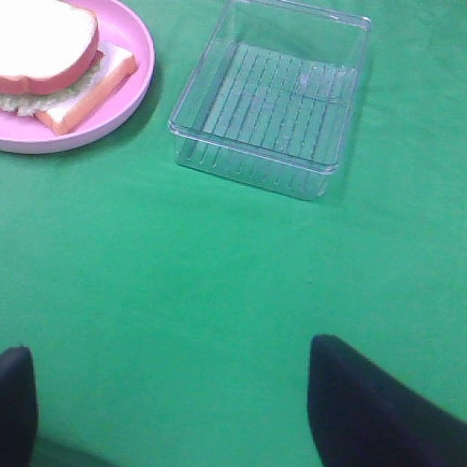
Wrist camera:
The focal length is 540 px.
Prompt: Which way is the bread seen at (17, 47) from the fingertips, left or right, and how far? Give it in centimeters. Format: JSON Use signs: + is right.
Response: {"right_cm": -11.5}

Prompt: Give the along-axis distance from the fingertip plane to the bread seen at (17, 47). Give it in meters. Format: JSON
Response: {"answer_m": 0.381}

